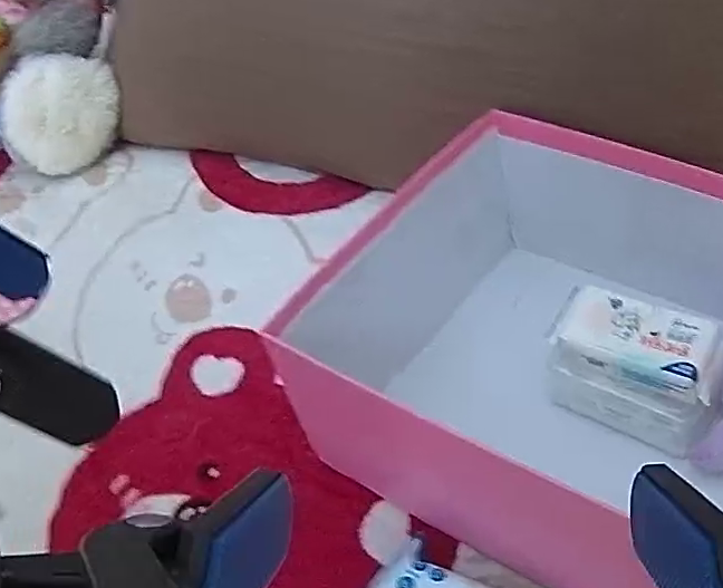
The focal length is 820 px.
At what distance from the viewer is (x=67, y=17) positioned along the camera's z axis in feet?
2.367

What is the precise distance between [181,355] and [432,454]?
256 mm

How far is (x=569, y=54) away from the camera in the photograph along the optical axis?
446mm

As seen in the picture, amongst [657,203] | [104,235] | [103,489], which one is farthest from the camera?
[104,235]

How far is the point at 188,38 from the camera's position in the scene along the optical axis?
2.176ft

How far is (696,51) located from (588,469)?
0.231m

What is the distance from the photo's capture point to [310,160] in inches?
25.34

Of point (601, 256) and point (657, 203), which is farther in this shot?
point (601, 256)

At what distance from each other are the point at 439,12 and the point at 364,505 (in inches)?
11.79

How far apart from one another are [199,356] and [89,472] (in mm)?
109

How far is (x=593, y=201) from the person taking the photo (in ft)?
1.574

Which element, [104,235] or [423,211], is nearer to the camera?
[423,211]

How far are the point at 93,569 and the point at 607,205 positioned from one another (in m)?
0.432

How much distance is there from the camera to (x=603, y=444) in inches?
17.02

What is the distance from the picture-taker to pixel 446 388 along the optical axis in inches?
19.20

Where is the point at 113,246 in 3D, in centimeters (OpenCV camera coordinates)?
(-20.4, -3.9, 66.0)

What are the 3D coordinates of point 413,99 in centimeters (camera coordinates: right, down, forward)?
(3.3, -12.9, 54.1)

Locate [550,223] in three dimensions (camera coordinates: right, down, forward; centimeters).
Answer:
(12.0, -4.5, 52.0)

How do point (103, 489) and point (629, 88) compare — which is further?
point (103, 489)

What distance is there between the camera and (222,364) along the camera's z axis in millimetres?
541

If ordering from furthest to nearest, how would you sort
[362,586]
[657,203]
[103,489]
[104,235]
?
[104,235] → [103,489] → [657,203] → [362,586]

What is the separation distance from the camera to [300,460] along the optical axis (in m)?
0.472

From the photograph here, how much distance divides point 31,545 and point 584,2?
45.0 cm
